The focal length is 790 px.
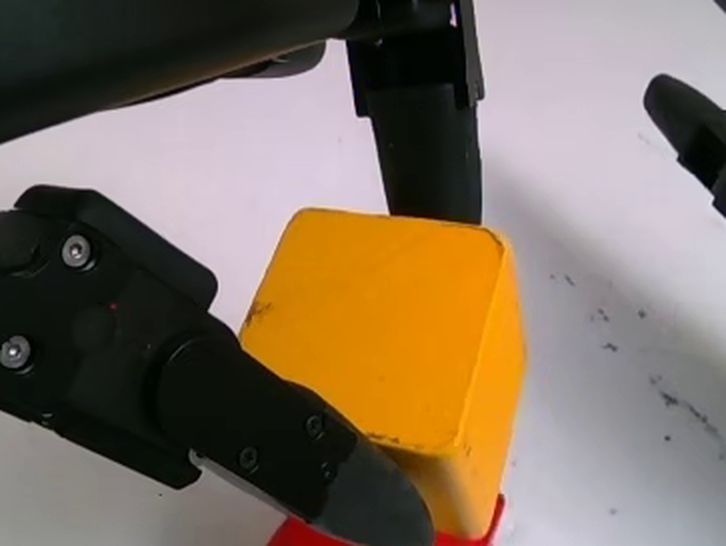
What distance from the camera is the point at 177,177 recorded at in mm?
342

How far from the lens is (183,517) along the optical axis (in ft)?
0.778

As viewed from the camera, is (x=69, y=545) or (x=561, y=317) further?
(x=561, y=317)

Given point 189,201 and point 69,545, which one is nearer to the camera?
point 69,545

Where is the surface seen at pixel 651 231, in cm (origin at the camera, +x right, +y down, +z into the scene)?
(13.1, -2.0, 37.3)

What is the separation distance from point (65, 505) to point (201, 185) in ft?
0.503

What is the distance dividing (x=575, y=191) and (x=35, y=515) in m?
0.280

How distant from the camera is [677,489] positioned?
0.887ft

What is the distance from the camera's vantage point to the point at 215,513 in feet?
0.787

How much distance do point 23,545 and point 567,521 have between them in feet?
0.534

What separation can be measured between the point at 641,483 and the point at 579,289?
9.0 cm

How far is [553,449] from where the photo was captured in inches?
10.79

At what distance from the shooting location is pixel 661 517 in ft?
0.860

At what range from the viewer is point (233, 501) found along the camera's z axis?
0.243m

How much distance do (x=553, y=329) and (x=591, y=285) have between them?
0.116ft

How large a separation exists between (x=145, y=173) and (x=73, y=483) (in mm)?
150

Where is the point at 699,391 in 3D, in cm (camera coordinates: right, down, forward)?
(12.1, 4.2, 30.2)

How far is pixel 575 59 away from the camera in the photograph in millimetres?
507

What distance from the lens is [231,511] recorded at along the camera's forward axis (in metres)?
0.241

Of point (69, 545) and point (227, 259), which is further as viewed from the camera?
point (227, 259)

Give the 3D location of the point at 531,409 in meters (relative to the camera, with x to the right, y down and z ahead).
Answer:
(0.058, 0.047, 0.285)
